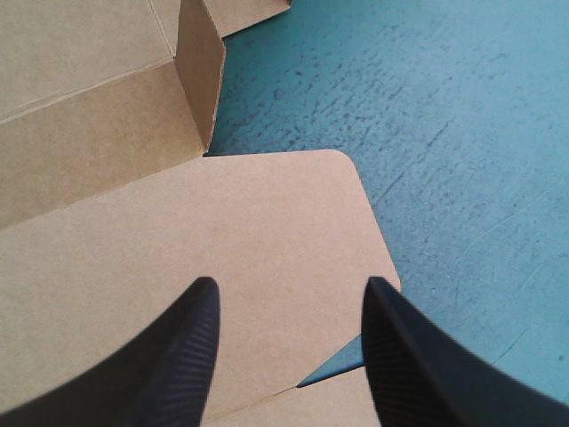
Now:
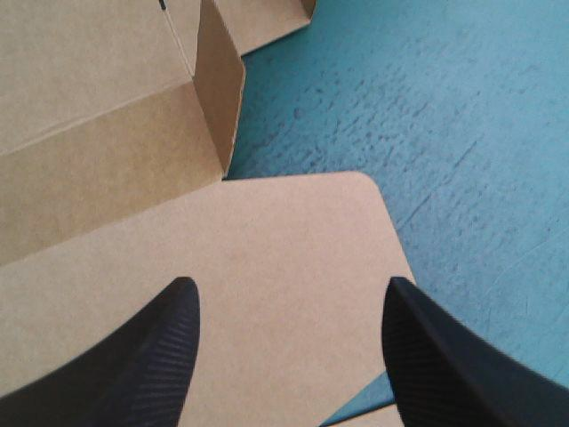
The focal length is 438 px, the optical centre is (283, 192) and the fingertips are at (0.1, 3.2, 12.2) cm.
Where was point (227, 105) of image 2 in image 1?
[208, 85]
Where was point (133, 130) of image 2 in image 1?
[114, 107]
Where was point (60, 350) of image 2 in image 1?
[44, 317]
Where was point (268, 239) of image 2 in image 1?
[248, 213]
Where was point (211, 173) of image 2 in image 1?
[192, 150]
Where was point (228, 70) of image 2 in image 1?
[208, 51]
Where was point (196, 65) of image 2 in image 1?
[177, 46]
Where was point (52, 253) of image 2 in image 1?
[33, 225]
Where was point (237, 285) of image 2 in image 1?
[218, 255]
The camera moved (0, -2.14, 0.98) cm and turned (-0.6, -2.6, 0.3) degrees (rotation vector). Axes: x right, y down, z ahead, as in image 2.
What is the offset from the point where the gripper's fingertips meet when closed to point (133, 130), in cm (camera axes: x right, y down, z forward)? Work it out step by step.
Same point in image 1: (114, 107)
Lens distortion: small
With the camera's turn undone = (114, 107) rotated by (0.6, 2.6, -0.3) degrees = (136, 104)
Parallax in y = 104 - 130 = -26 px
Pixels from centre = 104 - 192 = -88 px
Depth = (focal length * move down - pixels from centre * move ahead) / parallax = (438 * (-2.14) - (-88) * 0.98) / (-26) = (-937.32 - (-86.24)) / (-26) = -851.08 / (-26) = 32.7 cm
Right of the camera = (x - centre x) * depth / focal length = (133 - 283) * 32.7 / 438 = -11.2 cm
Down from the camera = (y - centre y) * depth / focal length = (130 - 192) * 32.7 / 438 = -4.6 cm
Offset = (right, down, depth) - fingertips = (-11.2, -4.6, 32.7) - (0.1, 3.2, 12.2) = (-11.3, -7.8, 20.5) cm
Is that point where the fingertips would close? no
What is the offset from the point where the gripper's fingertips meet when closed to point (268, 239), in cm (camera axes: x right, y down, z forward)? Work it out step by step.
Same point in image 1: (248, 213)
Lens distortion: small
With the camera's turn undone = (248, 213) rotated by (0.6, 2.6, -0.3) degrees = (268, 208)
Parallax in y = 208 - 239 = -31 px
Pixels from centre = 208 - 192 = 16 px
Depth = (focal length * move down - pixels from centre * move ahead) / parallax = (438 * (-2.14) - 16 * 0.98) / (-31) = (-937.32 - 15.68) / (-31) = -953 / (-31) = 30.7 cm
Right of the camera = (x - centre x) * depth / focal length = (268 - 283) * 30.7 / 438 = -1.1 cm
Down from the camera = (y - centre y) * depth / focal length = (239 - 192) * 30.7 / 438 = 3.3 cm
Offset = (right, down, depth) - fingertips = (-1.1, 3.3, 30.7) - (0.1, 3.2, 12.2) = (-1.2, 0.1, 18.5) cm
Is that point where the fingertips would close? no
